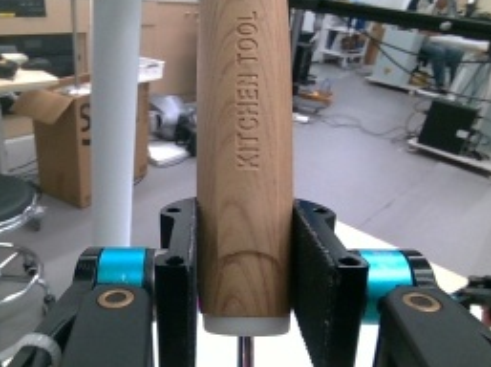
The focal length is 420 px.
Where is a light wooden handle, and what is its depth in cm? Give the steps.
Position in the image: (245, 54)
Edge pixels: (197, 161), (291, 161)
Span in pixels = 291 - 197 = 94 px
Actual span ≈ 2.4 cm
Depth = focal length × actual span / span in pixels = 420 × 2.4 / 94 = 10.7 cm
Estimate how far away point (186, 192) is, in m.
2.346
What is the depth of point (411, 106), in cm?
455.3
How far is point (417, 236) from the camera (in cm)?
220.5
